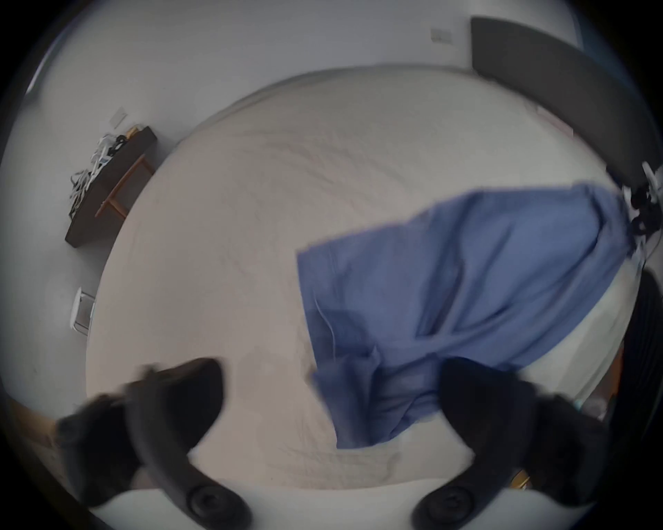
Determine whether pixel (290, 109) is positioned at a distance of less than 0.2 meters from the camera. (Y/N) N
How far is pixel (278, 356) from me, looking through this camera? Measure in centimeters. about 15.0 centimeters
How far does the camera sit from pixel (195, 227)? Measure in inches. about 10.2 inches
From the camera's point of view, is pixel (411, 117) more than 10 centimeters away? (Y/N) Y
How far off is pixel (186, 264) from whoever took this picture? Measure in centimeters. about 22.5 centimeters
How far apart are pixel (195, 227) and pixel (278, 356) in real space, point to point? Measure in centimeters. about 24.6 centimeters
